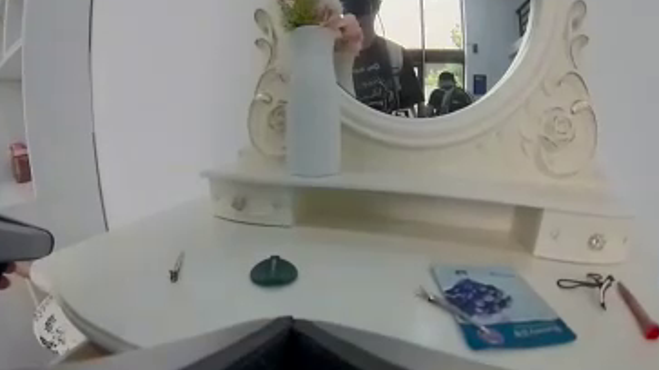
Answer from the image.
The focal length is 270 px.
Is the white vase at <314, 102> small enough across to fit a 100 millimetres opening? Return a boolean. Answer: true
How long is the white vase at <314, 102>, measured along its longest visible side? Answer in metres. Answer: 0.234 metres
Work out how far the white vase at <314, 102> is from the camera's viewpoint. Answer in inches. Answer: 16.3 inches
